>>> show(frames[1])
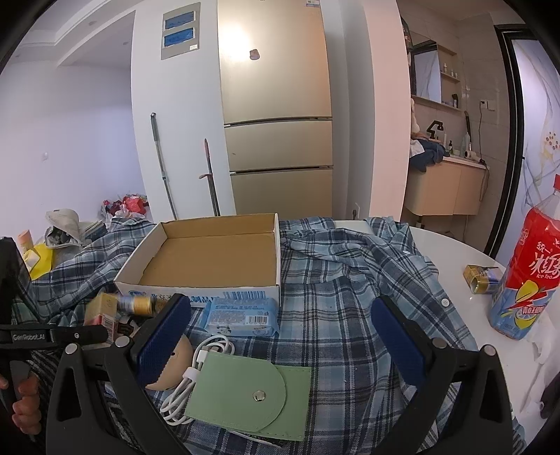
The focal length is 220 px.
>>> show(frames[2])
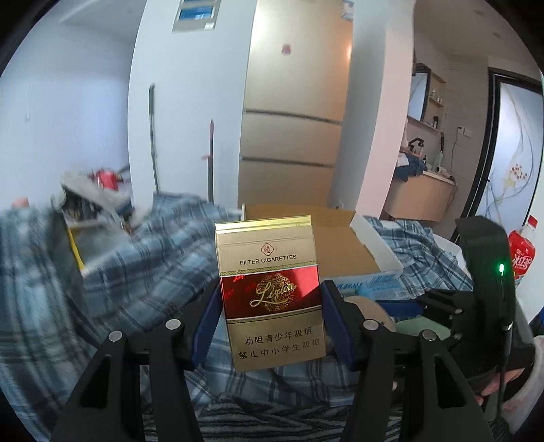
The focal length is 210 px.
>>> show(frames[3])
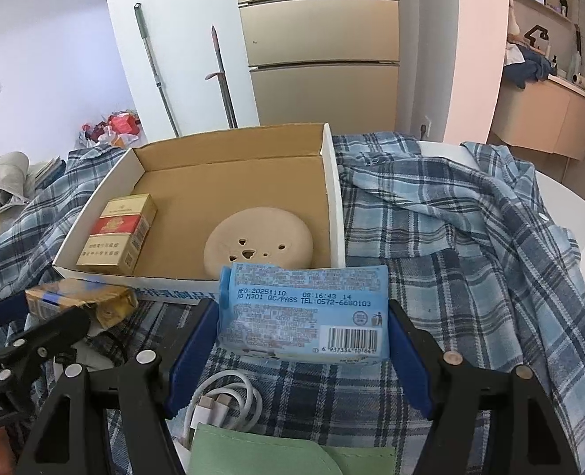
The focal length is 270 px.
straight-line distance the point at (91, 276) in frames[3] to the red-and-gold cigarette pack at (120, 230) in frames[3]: 5.9 centimetres
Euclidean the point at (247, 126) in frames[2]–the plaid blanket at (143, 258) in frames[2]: 87.1 centimetres
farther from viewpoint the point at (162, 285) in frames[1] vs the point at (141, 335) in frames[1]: The point at (162, 285) in frames[1]
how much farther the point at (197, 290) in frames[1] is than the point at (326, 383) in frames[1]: 7.3 centimetres
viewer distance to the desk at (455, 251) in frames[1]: 31.8 centimetres
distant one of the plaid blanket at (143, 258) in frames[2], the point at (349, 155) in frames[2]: The point at (349, 155) in frames[2]
